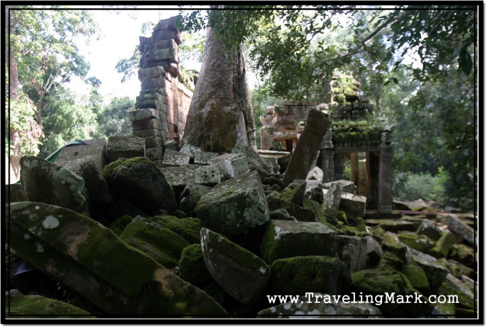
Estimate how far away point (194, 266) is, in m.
2.020
